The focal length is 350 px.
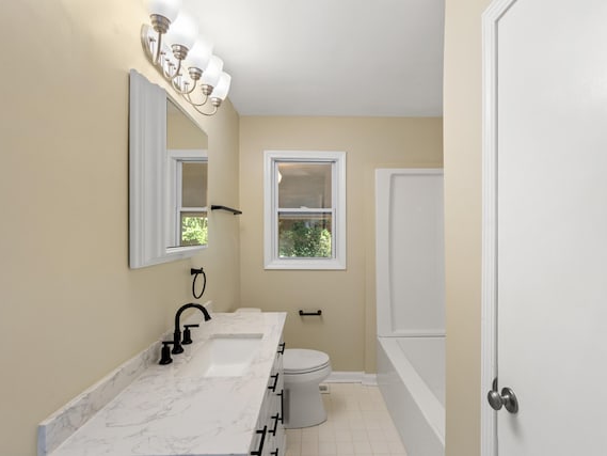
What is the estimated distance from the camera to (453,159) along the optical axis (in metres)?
1.28

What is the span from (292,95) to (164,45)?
1295 millimetres

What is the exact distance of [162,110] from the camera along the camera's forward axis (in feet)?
4.81

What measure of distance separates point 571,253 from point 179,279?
1590 millimetres

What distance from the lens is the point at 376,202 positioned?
10.1ft

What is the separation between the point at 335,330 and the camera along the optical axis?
3103mm

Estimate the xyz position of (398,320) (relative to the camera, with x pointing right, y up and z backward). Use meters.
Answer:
(0.86, -0.83, -3.08)

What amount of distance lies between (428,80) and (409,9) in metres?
0.86

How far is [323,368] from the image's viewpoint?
7.95 feet

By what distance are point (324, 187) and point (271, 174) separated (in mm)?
506

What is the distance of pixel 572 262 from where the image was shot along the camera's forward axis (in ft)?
2.27

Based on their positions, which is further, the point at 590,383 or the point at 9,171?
the point at 9,171

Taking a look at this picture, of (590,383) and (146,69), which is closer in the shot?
(590,383)

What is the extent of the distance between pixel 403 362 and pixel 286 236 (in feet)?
4.80

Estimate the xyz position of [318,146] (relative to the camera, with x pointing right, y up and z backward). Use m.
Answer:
(0.14, 0.73, -3.12)

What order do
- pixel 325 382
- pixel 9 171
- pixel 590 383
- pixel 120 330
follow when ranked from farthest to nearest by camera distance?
pixel 325 382, pixel 120 330, pixel 9 171, pixel 590 383

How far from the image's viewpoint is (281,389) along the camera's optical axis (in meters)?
1.96

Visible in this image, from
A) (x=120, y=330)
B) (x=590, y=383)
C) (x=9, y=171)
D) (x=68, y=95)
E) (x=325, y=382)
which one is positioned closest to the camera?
(x=590, y=383)

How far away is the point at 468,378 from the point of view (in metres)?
1.13

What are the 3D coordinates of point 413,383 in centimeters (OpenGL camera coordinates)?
(70, -98, -216)

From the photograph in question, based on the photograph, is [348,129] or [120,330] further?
[348,129]

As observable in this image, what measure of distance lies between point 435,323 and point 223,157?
7.59ft

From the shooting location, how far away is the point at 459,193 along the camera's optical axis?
1222mm
